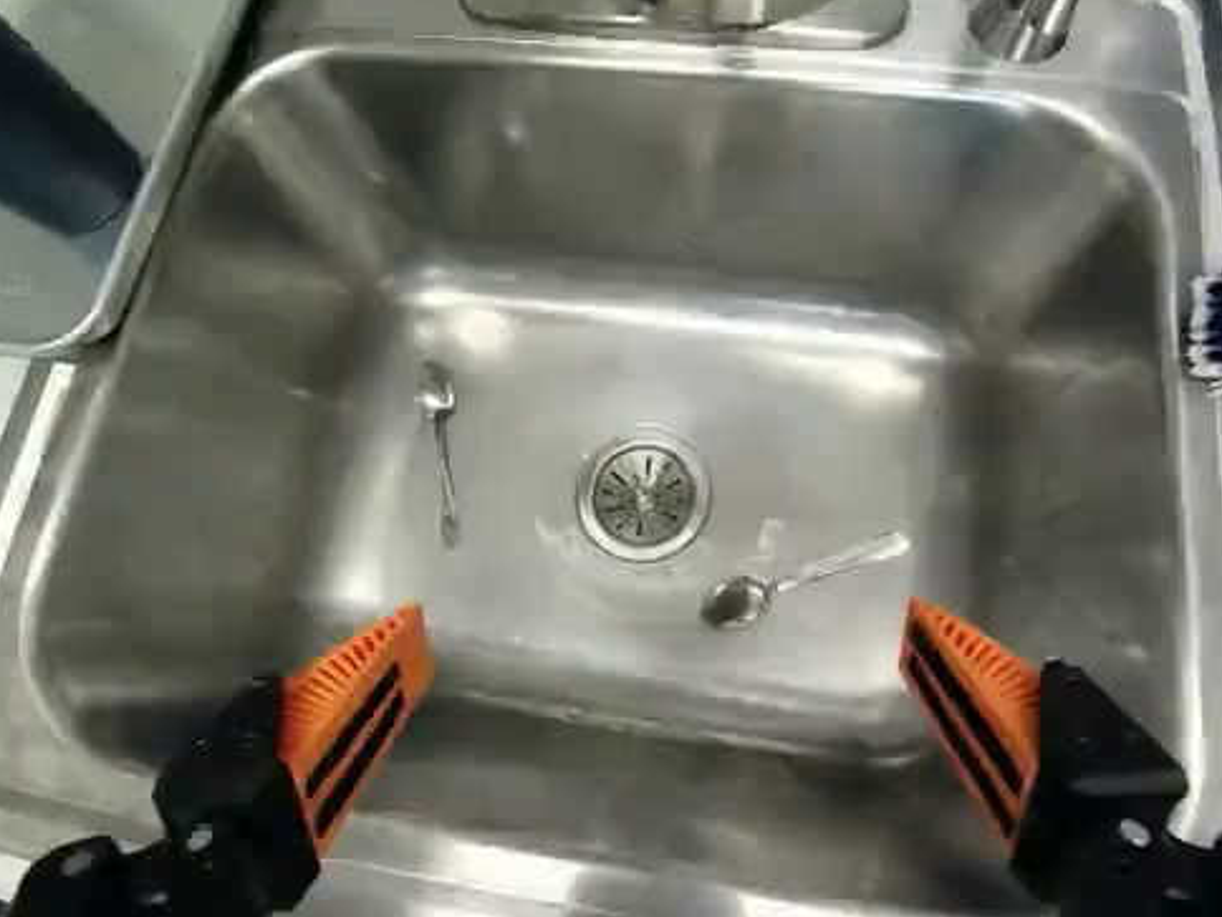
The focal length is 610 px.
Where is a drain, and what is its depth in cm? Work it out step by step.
Pixel: (645, 486)
Opposite edges: (582, 519), (705, 478)
Size in the image = √((705 − 582)² + (519 − 478)²) = 130 px
True size ≈ 10.4 cm
Depth = focal length × true size / size in the image = 610 × 10.4 / 130 = 48.8 cm
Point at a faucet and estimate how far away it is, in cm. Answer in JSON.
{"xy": [1021, 18], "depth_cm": 31.9}
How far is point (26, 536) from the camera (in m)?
0.298
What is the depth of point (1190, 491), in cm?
26.9
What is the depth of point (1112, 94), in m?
0.325
